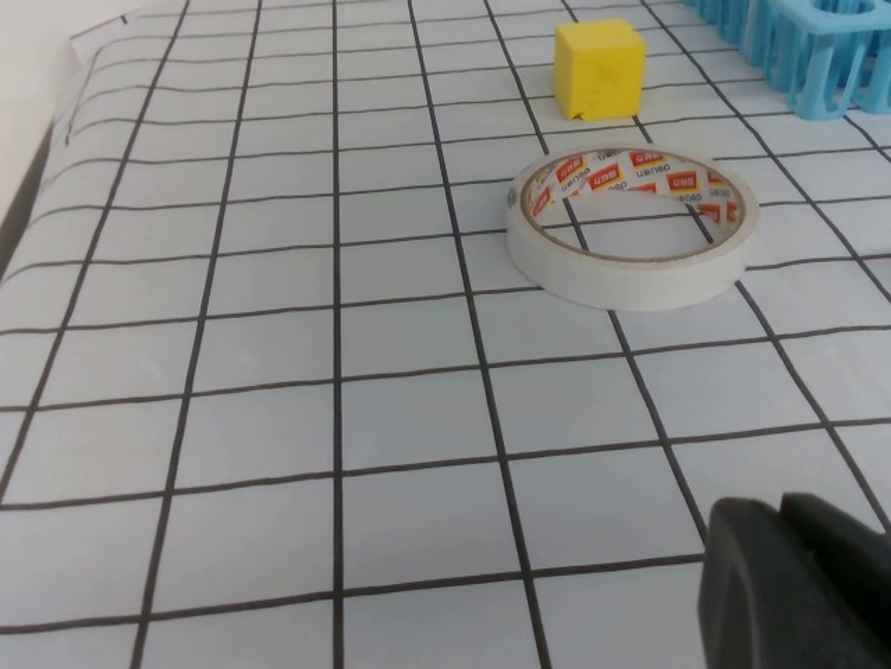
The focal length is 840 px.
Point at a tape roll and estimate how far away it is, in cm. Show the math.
Pixel: (586, 278)
Opposite edges: (507, 227), (756, 227)
Span in the image = 756 - 507 = 249 px
Physical span ≈ 9.3 cm
Depth = focal length × physical span / span in the image = 840 × 9.3 / 249 = 31.4 cm
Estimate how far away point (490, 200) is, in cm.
37.9
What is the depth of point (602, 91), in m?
0.426
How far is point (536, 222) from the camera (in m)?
0.363
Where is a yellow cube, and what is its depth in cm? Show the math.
Pixel: (599, 55)
Opposite edges: (554, 69), (643, 69)
Span in the image = 643 - 554 = 89 px
Physical span ≈ 4.7 cm
Depth = focal length × physical span / span in the image = 840 × 4.7 / 89 = 44.4 cm
